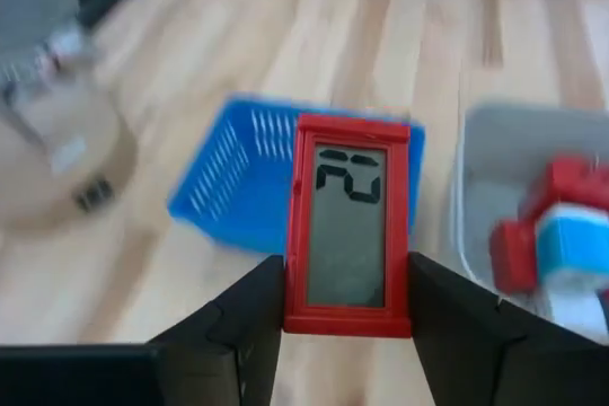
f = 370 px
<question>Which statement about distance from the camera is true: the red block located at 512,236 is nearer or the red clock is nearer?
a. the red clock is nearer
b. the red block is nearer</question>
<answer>a. the red clock is nearer</answer>
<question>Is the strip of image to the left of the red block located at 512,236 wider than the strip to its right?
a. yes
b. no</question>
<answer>a. yes</answer>
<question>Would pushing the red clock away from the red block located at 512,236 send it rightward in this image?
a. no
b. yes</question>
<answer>a. no</answer>
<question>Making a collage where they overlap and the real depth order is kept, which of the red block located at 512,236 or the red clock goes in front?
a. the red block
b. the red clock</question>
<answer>b. the red clock</answer>
